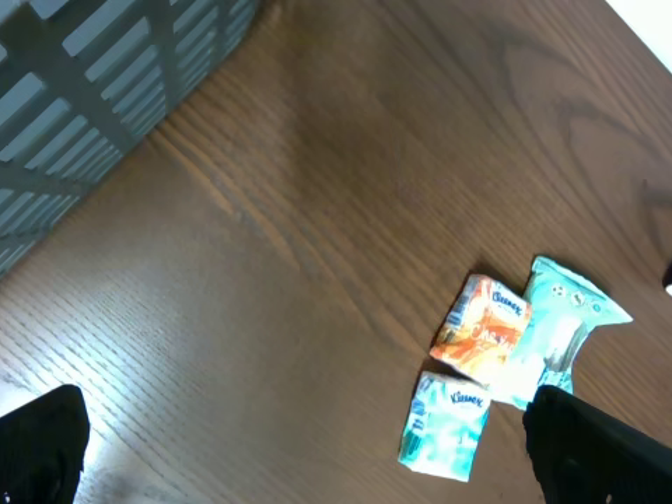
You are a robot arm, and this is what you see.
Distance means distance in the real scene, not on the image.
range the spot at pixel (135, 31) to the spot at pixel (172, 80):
9.4cm
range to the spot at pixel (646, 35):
41.8cm
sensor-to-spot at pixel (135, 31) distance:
14.3cm
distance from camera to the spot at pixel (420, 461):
34.7cm
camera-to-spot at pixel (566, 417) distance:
8.3cm
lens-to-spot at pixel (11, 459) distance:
7.1cm
